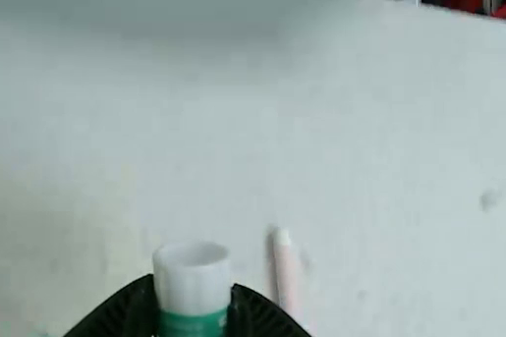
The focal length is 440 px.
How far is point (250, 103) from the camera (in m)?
0.381
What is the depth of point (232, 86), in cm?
38.4
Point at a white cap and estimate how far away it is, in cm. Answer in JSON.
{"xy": [191, 272], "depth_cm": 12.3}
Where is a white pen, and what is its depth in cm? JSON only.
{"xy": [285, 265], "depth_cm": 34.1}
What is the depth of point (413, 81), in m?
0.401
